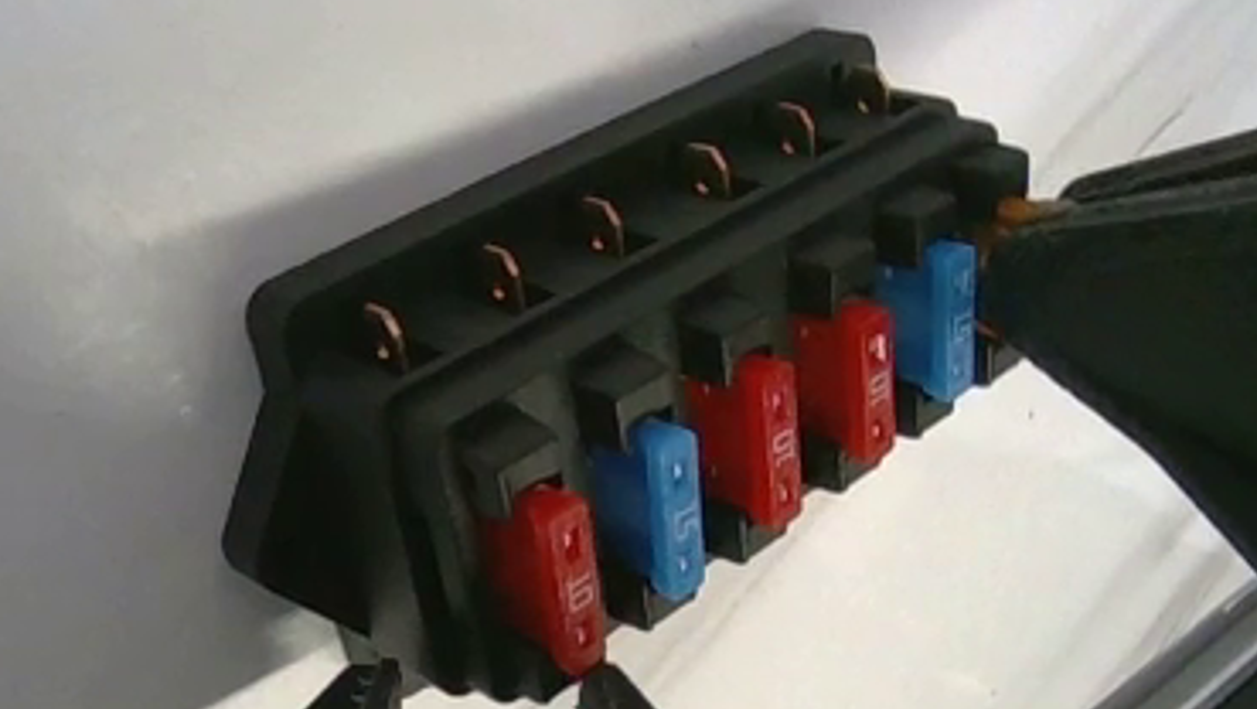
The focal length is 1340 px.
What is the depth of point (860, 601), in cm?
23.6
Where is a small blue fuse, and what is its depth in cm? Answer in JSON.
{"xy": [648, 485], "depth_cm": 13.0}
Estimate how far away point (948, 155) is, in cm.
15.7
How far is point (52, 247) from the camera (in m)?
0.121
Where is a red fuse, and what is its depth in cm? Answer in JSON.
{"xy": [536, 553], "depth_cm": 12.4}
